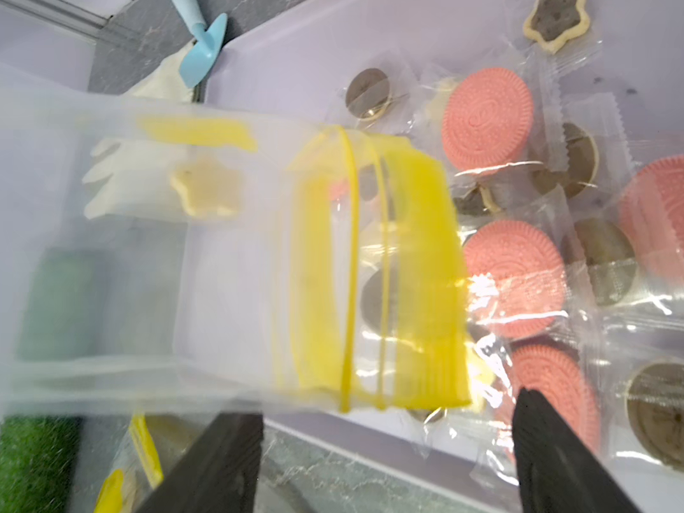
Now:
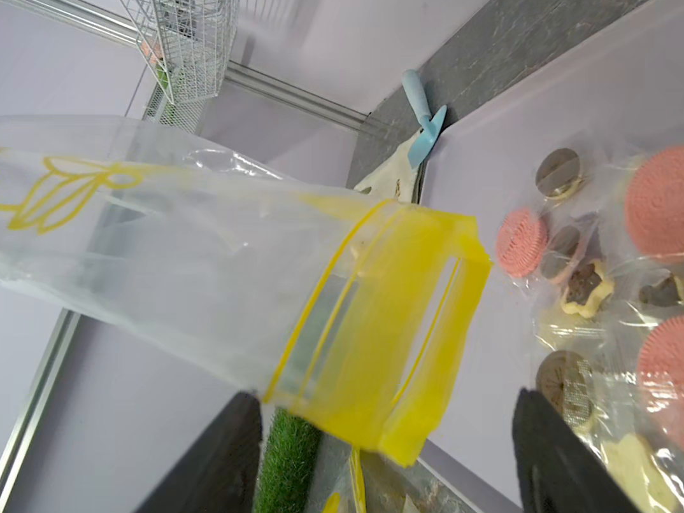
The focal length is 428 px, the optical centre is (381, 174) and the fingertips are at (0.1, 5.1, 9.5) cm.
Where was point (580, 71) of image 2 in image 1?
out of view
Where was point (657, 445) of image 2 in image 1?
[478, 335]
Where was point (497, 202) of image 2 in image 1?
[301, 124]
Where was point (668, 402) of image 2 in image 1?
[488, 298]
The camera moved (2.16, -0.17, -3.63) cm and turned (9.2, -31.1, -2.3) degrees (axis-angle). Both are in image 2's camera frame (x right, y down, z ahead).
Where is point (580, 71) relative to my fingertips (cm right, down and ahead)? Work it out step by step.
Same point in image 1: out of view, so can't triangulate
Depth by eye: about 28.5 cm
Right of the camera: about 13.2 cm
Down from the camera: about -6.4 cm
From the fingertips = (right, down, depth) - fingertips = (13.2, -6.4, 28.5) - (0.1, 5.1, 9.5) = (13.1, -11.5, 19.0) cm
Is that point where the fingertips would close? no
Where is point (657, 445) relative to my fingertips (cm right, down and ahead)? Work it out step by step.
Same point in image 1: (478, 335)
Lens distortion: small
Corrected for the turn = (478, 335) rotated by (-9.2, 31.1, 2.3) degrees = (810, 513)
Parallax in x = 810 - 657 = 153 px
Pixels from centre = 810 - 381 = 429 px
Depth = (focal length * move right - pixels from centre * move ahead) / parallax = (428 * 2.16 - 429 * (-3.63)) / 153 = (924.48 - (-1557.27)) / 153 = 2481.75 / 153 = 16.2 cm
Right of the camera: about 10.4 cm
Down from the camera: about 9.6 cm
From the fingertips = (right, down, depth) - fingertips = (10.4, 9.6, 16.2) - (0.1, 5.1, 9.5) = (10.3, 4.5, 6.7) cm
Is that point where the fingertips would close? no
